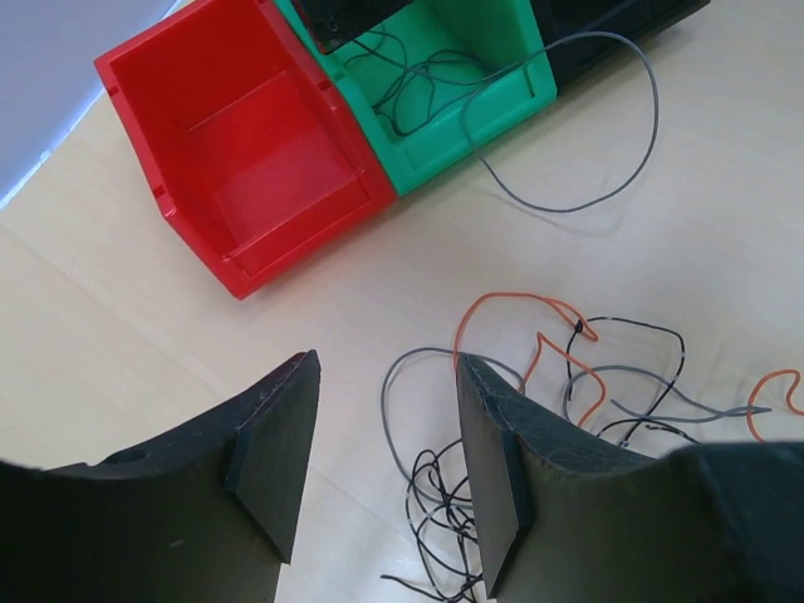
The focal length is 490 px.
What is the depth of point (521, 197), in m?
0.323
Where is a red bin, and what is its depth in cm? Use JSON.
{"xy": [258, 160], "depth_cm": 36.5}
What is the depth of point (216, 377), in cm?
32.1
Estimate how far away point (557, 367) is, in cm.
28.7
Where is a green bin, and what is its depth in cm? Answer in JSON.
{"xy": [495, 32], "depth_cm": 31.5}
